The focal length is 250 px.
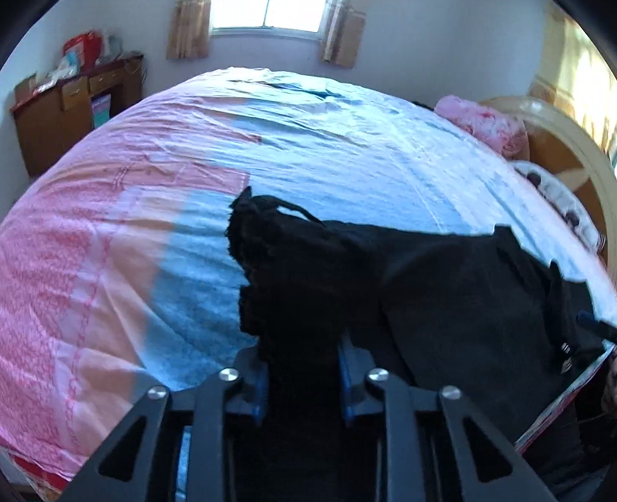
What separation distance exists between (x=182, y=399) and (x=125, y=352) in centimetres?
6.3

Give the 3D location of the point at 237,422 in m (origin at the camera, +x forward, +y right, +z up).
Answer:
(0.058, -0.021, -0.051)

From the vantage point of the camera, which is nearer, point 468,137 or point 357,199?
point 357,199

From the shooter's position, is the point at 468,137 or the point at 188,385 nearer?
the point at 188,385

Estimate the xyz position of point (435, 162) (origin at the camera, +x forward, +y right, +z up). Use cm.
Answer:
(38.7, 23.6, 16.7)

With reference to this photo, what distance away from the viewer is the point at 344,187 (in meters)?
0.236

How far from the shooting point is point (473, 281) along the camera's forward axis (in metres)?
0.168

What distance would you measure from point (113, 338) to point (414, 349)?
6.63 inches

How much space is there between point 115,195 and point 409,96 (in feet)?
8.013

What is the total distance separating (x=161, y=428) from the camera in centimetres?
4.4

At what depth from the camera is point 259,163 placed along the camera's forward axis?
233mm

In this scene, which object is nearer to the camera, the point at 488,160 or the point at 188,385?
the point at 188,385

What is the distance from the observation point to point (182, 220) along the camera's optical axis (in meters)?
0.156

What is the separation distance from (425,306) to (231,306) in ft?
0.391

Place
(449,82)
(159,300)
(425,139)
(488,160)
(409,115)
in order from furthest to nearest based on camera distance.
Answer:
(449,82)
(409,115)
(488,160)
(425,139)
(159,300)

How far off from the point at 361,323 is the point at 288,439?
6.9 centimetres

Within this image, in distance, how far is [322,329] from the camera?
0.099 m

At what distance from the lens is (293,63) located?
1.569 m

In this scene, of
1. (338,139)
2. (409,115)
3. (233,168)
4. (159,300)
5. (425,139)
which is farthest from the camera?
(409,115)

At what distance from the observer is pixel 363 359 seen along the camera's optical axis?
0.280 feet

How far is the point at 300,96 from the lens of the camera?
1.662ft

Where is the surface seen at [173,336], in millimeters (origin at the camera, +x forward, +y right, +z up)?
(108, -72, -44)

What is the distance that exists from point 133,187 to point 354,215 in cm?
19.7
